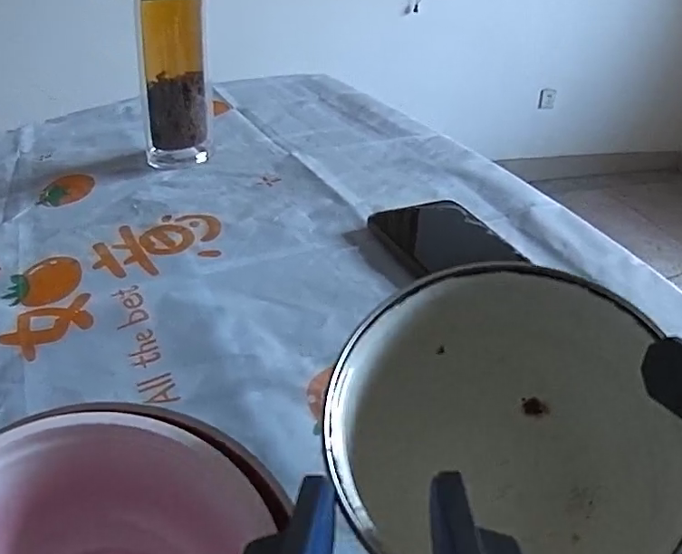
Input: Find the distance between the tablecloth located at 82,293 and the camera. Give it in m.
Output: ~0.31 m.
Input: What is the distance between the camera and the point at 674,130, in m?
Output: ~2.76 m.
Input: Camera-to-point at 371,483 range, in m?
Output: ~0.14 m.
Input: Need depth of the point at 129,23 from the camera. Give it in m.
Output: ~1.53 m.
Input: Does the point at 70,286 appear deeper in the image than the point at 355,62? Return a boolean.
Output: False
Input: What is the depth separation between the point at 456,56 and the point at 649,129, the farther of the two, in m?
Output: ~0.64 m.
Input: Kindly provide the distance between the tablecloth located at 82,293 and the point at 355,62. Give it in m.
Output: ~1.80 m.
